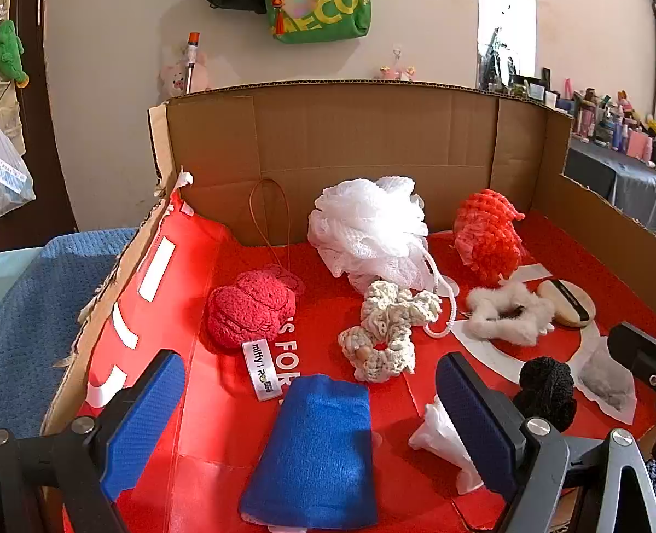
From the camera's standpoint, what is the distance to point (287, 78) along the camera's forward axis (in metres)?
1.032

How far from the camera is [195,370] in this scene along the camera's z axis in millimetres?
157

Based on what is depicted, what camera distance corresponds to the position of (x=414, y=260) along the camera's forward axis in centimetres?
22.0

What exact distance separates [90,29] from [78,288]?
1.277m

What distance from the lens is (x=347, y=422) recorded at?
13.9cm

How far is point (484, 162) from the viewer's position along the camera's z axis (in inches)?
10.94

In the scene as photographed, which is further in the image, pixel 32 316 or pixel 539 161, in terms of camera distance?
pixel 539 161

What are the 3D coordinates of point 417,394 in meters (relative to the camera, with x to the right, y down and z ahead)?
(0.047, 0.066, 0.162)

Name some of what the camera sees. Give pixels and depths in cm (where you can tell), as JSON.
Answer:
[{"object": "open cardboard box", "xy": [327, 143], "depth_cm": 25.0}, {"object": "white mesh puff", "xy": [368, 230]}, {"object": "orange-red mesh sponge", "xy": [488, 236]}, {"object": "black scrunchie", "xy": [546, 394], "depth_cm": 12.7}, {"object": "blue folded cloth", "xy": [316, 452], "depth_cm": 12.2}, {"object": "cream crochet scrunchie", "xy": [387, 329], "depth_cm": 17.5}]

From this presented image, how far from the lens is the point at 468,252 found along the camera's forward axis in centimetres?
23.0

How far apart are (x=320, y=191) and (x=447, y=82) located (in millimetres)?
1115

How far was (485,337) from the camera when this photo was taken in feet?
0.629

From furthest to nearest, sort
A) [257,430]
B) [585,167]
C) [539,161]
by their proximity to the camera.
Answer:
[585,167], [539,161], [257,430]

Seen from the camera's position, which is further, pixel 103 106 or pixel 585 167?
pixel 103 106

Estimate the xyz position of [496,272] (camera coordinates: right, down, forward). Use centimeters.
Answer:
(12.5, 0.5, 22.9)

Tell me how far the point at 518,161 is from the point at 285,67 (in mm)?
987

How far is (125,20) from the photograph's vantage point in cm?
81.5

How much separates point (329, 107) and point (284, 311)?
15.4 centimetres
